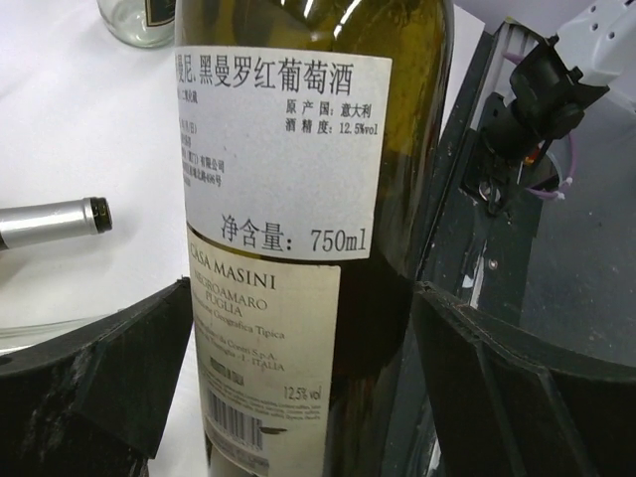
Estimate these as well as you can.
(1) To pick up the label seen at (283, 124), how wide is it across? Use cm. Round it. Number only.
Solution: 5
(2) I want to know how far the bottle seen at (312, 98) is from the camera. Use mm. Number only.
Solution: 79
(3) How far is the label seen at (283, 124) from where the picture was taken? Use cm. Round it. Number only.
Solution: 8
